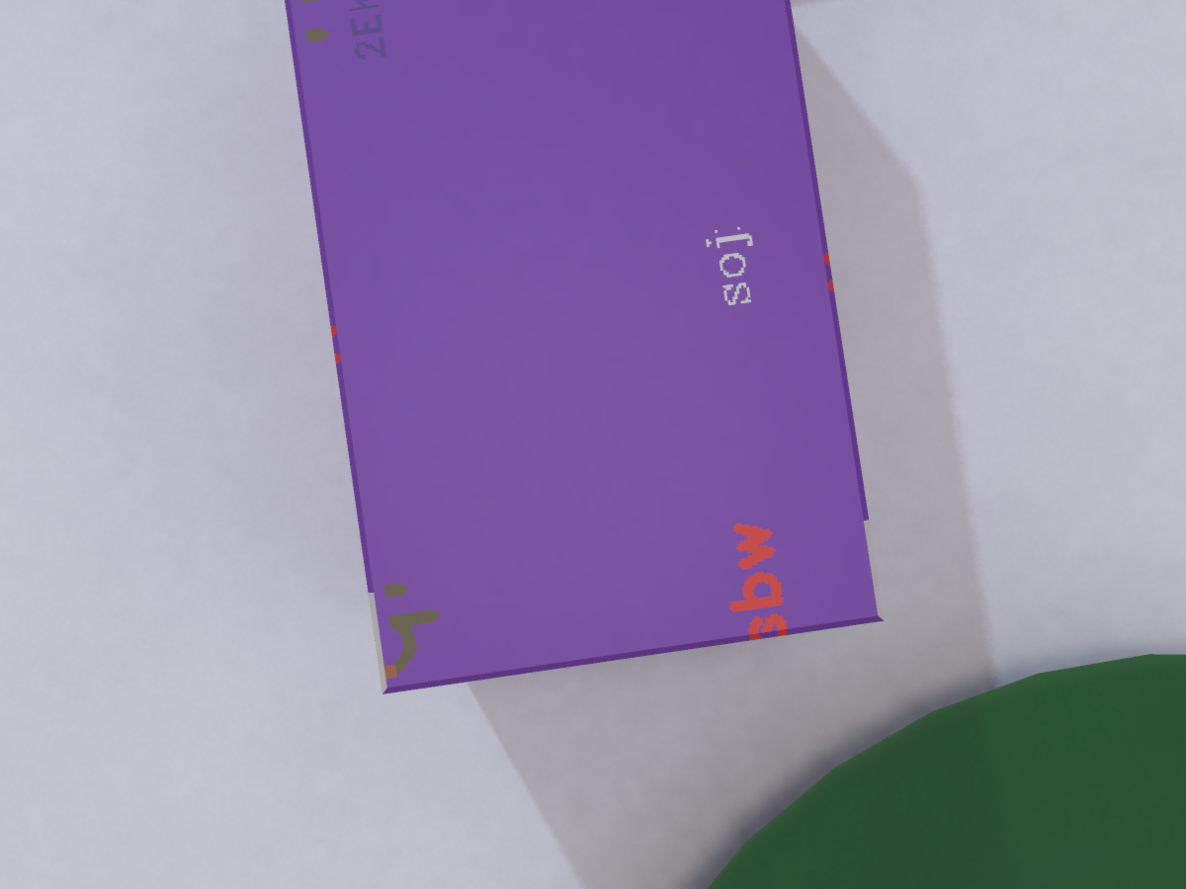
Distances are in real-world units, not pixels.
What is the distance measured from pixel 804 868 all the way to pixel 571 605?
8.5 centimetres

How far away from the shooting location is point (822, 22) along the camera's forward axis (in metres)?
0.285

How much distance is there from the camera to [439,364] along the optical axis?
202 mm

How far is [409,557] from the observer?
0.660 feet

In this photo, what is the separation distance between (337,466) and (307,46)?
0.312 feet

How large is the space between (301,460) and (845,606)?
0.116 metres

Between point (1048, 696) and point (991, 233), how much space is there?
79 mm

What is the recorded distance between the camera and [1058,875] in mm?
272

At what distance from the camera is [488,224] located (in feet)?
0.665

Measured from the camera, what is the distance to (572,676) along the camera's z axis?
0.922 feet

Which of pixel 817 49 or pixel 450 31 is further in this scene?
pixel 817 49

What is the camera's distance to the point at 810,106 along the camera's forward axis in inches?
11.20

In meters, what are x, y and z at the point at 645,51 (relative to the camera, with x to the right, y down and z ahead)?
(0.006, -0.048, 0.203)

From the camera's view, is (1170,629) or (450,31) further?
(1170,629)

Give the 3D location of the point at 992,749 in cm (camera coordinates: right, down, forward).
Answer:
(6.3, 4.8, 26.3)

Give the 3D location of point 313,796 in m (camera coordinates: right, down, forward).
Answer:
(-0.047, 0.060, 0.280)

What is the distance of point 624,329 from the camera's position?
0.202 m

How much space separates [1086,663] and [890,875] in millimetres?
50

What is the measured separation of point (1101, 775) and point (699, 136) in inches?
5.14

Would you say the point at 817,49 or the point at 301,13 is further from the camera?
the point at 817,49

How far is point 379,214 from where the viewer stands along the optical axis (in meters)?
0.203
